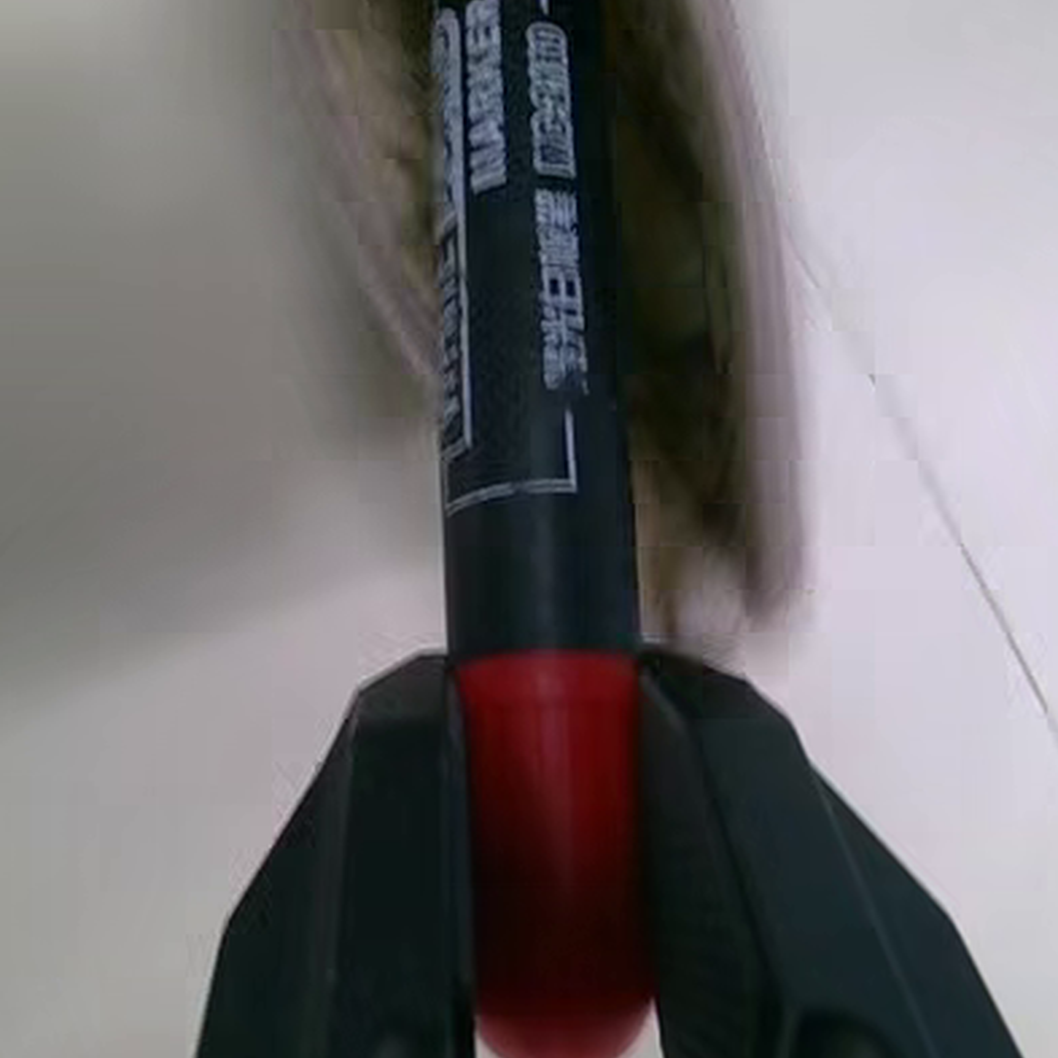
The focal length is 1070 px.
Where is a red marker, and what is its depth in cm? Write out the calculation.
Pixel: (529, 345)
Edges: (441, 513), (635, 504)
Apparent size = sqrt((635 - 441)**2 + (513 - 504)**2) = 194 px
Real size ~ 1.8 cm
Distance = focal length * real size / apparent size = 1070 * 1.8 / 194 = 9.9 cm
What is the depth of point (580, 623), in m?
0.089
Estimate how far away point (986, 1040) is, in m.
0.060
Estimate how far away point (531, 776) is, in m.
0.084
